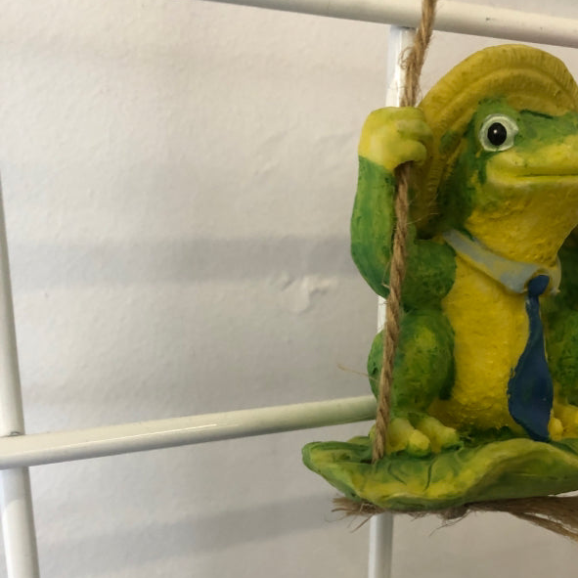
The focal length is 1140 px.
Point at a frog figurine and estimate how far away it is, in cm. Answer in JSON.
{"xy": [477, 241], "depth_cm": 22.9}
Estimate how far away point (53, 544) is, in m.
0.29
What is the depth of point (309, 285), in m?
0.30
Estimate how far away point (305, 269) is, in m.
0.30
